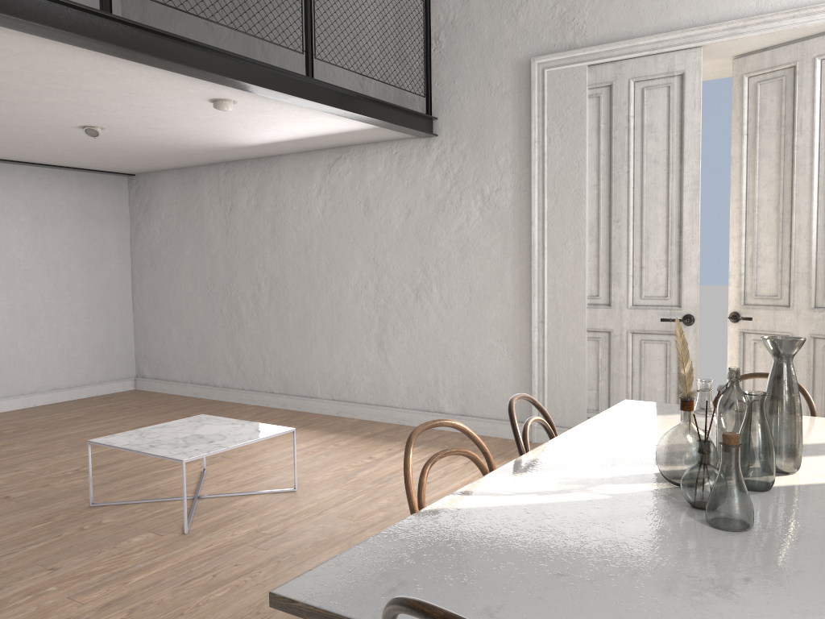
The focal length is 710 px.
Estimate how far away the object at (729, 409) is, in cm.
202.3
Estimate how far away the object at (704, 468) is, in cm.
174.6
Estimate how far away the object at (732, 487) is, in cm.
162.3
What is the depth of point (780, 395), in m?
1.983
